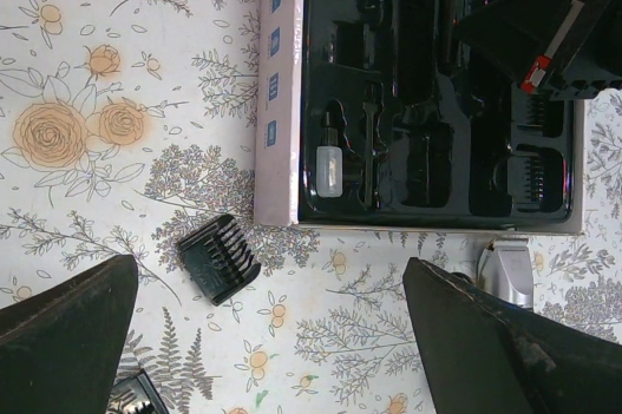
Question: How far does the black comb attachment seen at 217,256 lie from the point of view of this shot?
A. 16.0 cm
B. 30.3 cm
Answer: B

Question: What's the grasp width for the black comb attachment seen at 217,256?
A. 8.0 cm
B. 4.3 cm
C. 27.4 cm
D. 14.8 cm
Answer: B

